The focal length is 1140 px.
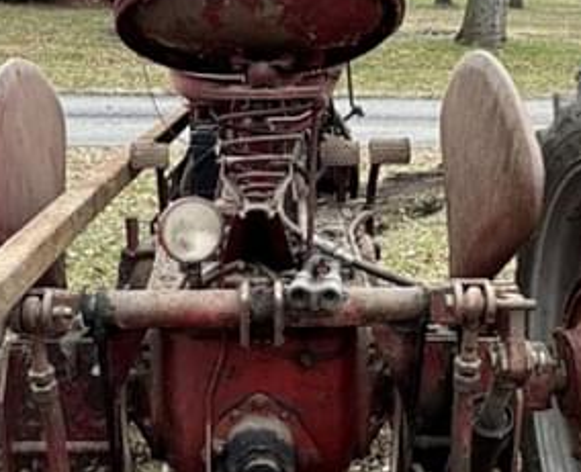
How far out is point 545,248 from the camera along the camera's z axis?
3.43 m

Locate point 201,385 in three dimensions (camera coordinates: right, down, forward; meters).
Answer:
(-0.21, 0.35, 2.63)

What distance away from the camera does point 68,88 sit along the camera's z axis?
13984mm

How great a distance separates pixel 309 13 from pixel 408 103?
11420mm

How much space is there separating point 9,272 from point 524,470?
1825 mm

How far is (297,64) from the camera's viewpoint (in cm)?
275

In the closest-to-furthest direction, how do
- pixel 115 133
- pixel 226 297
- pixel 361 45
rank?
pixel 226 297 < pixel 361 45 < pixel 115 133

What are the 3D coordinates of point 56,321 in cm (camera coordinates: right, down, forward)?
(-48, 18, 230)

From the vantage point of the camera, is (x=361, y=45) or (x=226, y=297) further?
(x=361, y=45)

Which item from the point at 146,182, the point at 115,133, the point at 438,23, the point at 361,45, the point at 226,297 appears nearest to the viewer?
the point at 226,297

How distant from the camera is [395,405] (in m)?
2.78

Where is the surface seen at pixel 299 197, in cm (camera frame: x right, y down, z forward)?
(2, -10, 290)

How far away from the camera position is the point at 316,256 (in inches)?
106

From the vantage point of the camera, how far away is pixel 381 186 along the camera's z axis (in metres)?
7.86

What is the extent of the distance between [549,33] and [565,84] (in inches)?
412

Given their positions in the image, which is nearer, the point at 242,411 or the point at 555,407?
the point at 242,411

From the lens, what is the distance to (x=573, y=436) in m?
3.20

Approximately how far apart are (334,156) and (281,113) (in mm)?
1261

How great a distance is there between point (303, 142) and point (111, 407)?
822 millimetres

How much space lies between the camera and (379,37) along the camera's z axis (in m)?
2.81

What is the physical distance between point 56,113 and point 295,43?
0.88 metres

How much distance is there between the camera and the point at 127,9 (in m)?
2.60

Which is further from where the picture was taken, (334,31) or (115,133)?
(115,133)
